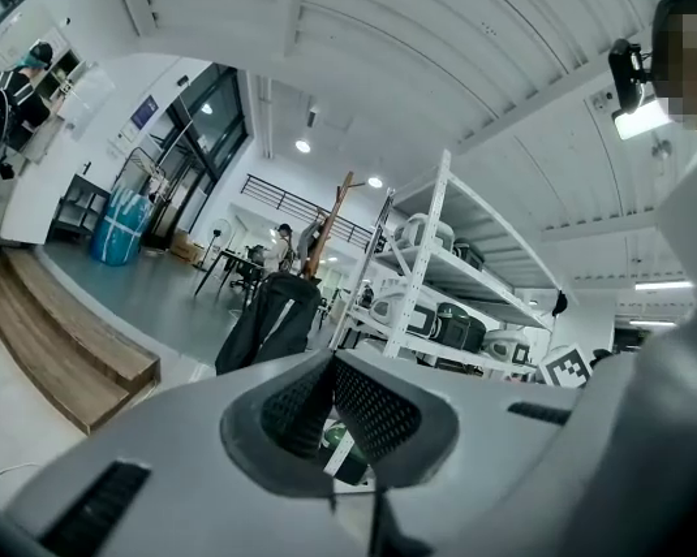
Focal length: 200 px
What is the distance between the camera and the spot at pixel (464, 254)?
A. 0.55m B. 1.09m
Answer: B. 1.09m
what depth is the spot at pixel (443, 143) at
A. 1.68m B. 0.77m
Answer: A. 1.68m
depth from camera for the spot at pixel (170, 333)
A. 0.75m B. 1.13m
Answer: B. 1.13m
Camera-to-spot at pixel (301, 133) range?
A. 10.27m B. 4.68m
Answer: B. 4.68m
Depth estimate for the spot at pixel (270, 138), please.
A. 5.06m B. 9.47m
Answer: A. 5.06m
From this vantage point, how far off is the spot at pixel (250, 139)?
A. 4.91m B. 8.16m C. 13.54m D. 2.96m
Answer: A. 4.91m
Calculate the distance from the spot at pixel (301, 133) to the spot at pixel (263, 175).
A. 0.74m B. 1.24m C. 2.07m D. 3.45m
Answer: C. 2.07m
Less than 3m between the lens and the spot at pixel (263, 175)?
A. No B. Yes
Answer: A. No
